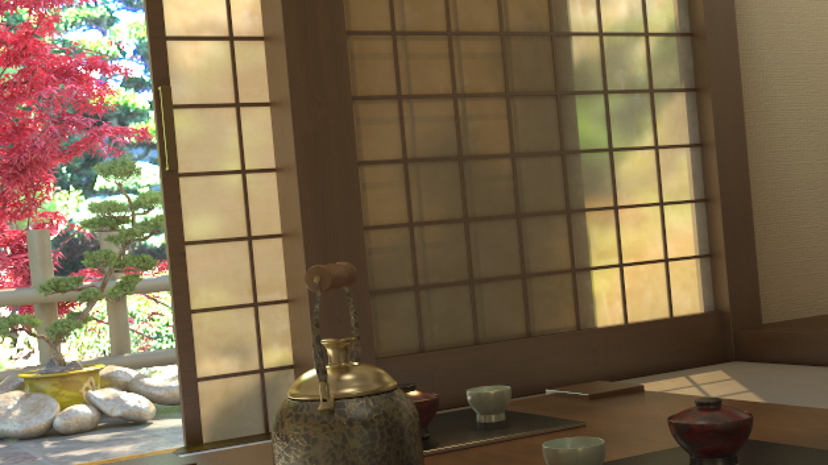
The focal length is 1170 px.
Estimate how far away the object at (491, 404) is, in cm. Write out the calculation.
Endpoints: (467, 398), (510, 398)
True size ≈ 7.2 cm
Apparent size = 510 − 467 = 43 px
Distance = focal length × true size / apparent size = 1170 × 7.2 / 43 = 195.9 cm
